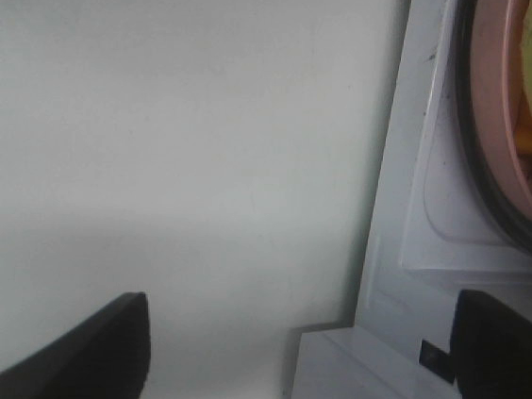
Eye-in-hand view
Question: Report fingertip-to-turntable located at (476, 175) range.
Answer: 7.0 in.

